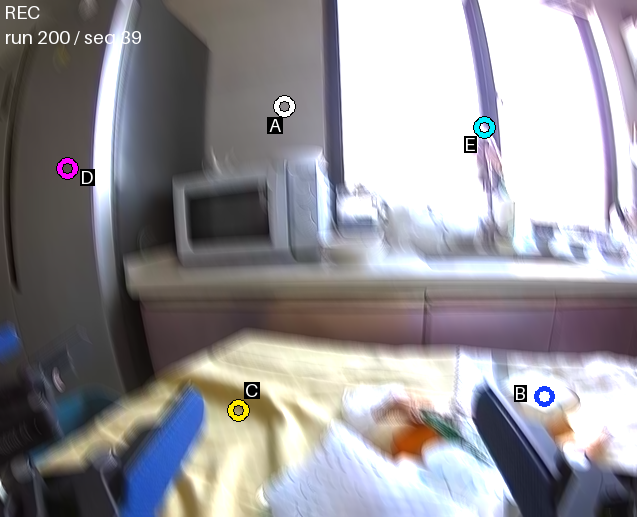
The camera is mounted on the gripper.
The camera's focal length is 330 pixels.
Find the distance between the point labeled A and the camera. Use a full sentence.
Relative to the camera, the point labeled A sits at a depth of 1235mm.
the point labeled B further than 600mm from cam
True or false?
False.
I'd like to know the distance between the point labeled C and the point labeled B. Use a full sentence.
distance from the point labeled C to the point labeled B is roughly 326mm
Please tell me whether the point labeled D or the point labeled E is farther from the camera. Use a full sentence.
In this photo, of the point labeled D and the point labeled E, the more distant one is the point labeled E.
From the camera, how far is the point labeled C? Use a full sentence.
The distance between the lens and the point labeled C is 336mm.
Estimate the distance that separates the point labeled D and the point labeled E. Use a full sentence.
The distance separating the point labeled D and the point labeled E is roughly 1528mm.
